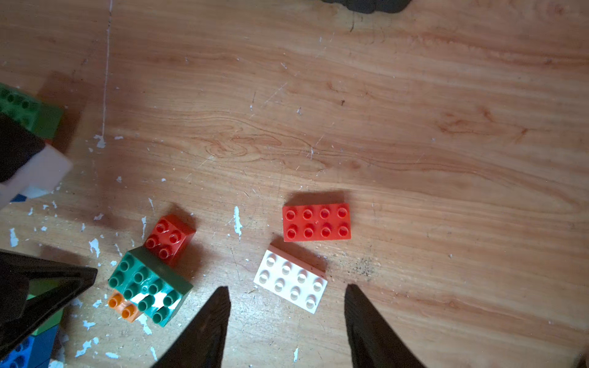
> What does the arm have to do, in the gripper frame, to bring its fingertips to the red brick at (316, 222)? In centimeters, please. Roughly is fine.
2 centimeters to the right; 3 centimeters down; 10 centimeters forward
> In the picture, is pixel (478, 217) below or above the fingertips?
above
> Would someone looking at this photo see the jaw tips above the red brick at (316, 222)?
nope
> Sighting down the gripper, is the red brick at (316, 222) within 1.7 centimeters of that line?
nope
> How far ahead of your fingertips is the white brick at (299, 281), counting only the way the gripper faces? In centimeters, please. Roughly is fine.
approximately 7 centimeters
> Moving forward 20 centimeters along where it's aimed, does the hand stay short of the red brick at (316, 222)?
nope
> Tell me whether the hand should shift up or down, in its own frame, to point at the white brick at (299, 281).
down
